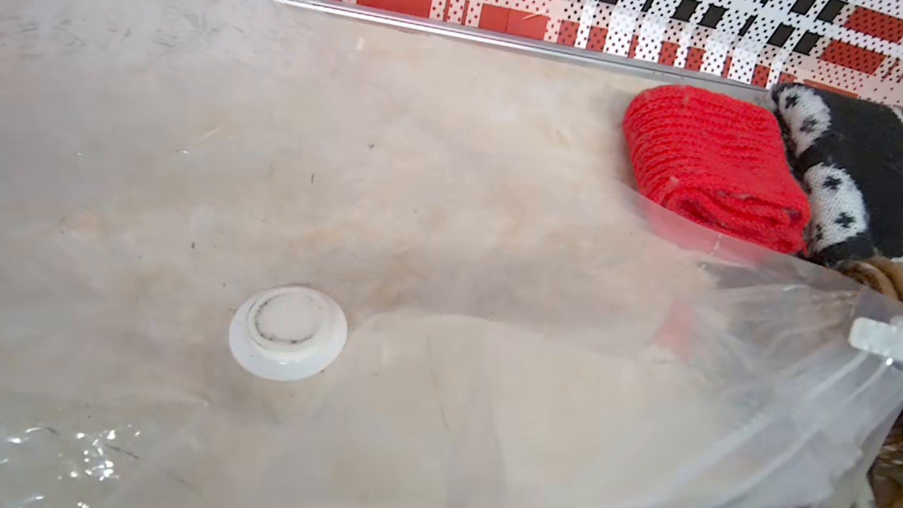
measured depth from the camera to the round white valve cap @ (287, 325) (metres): 0.272
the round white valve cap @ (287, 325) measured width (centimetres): 5.6
